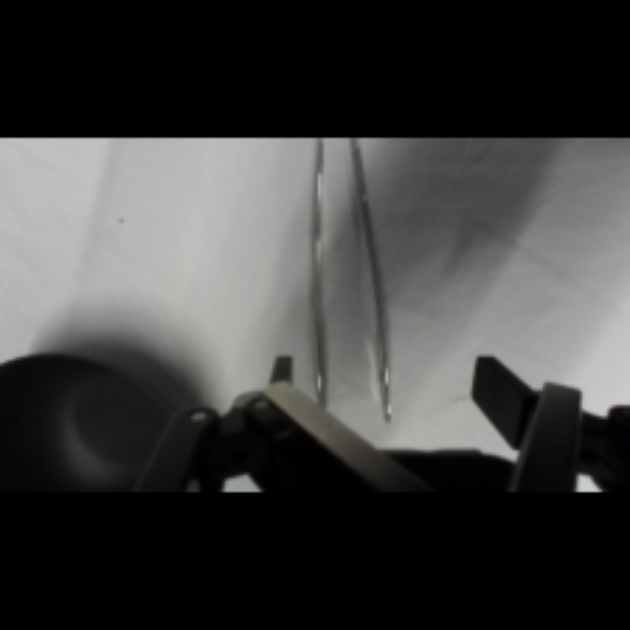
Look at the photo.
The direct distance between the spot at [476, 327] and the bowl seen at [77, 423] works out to 35 centimetres.
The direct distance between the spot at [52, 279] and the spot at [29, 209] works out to 5 centimetres.
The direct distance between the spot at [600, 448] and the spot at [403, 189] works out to 20 centimetres.
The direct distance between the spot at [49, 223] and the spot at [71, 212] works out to 2 centimetres.
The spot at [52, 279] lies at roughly 27 centimetres from the camera.
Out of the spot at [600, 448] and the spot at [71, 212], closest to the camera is the spot at [600, 448].
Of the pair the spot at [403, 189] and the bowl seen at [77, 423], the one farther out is the bowl seen at [77, 423].
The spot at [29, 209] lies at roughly 26 centimetres from the camera.
